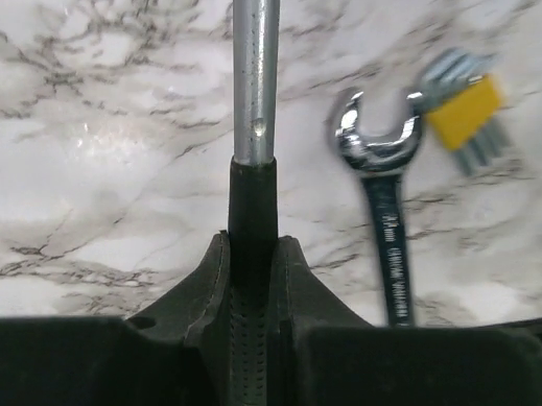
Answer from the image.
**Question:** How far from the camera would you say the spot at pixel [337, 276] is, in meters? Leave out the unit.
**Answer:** 0.233

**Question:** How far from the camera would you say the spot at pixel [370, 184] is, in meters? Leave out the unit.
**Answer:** 0.200

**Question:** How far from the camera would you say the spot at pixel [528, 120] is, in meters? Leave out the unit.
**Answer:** 0.196

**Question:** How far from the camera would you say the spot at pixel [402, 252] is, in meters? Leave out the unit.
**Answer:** 0.220

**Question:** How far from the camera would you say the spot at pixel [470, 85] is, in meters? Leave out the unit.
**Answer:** 0.181

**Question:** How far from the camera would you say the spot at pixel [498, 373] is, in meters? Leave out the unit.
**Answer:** 0.031

